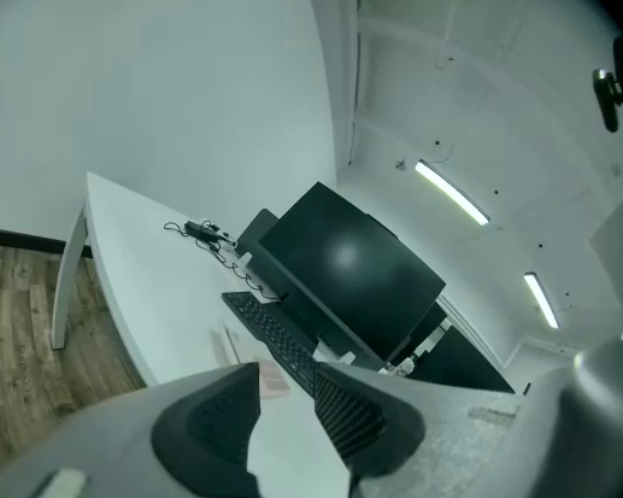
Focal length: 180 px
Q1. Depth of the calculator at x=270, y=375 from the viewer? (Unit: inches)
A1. about 9.8 inches

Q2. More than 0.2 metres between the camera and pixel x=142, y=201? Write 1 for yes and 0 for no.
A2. 1

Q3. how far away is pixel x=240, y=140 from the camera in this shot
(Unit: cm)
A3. about 120.4 centimetres

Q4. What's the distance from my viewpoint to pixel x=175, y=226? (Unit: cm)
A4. about 47.9 centimetres

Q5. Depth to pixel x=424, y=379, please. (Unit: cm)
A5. about 68.9 centimetres

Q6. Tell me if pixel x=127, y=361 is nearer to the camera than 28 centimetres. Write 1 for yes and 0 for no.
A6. 1

